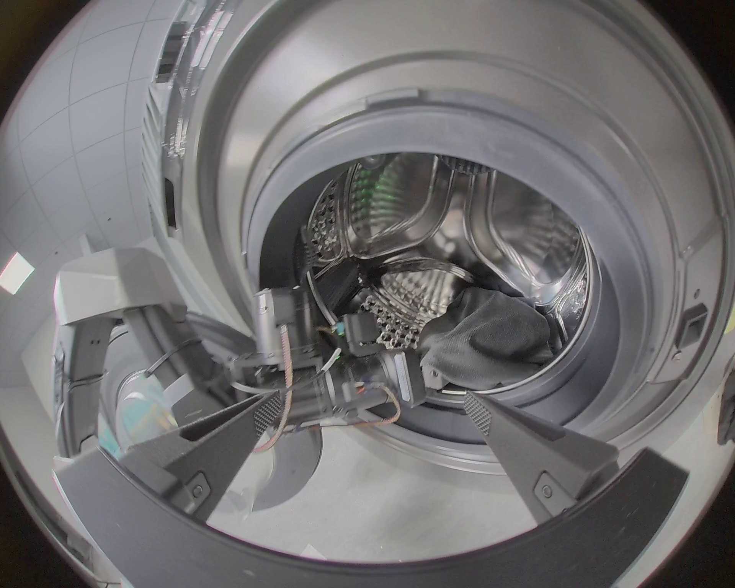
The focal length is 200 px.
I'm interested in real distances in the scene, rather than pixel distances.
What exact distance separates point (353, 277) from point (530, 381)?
39.6 centimetres

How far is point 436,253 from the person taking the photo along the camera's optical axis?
1.257 ft

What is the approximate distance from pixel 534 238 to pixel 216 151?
441mm

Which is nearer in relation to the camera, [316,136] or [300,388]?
[316,136]

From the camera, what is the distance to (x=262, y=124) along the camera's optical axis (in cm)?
8.3

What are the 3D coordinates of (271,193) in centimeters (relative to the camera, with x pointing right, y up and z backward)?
(-5.6, 5.8, -10.1)

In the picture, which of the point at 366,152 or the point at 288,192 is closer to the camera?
the point at 366,152

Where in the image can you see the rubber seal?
(613, 361)

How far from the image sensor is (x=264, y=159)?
97mm

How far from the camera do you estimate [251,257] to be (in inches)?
6.00

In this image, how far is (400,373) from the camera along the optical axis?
6.93 inches

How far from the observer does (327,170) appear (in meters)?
0.08

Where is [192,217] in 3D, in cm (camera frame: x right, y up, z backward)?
(-19.9, 8.5, -17.0)

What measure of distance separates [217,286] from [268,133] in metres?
0.24

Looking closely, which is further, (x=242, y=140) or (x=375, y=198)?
(x=375, y=198)

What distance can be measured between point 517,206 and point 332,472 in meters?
0.87

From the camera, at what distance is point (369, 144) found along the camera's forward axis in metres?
0.06

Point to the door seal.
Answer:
(613, 306)

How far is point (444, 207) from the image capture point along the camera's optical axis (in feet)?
1.04
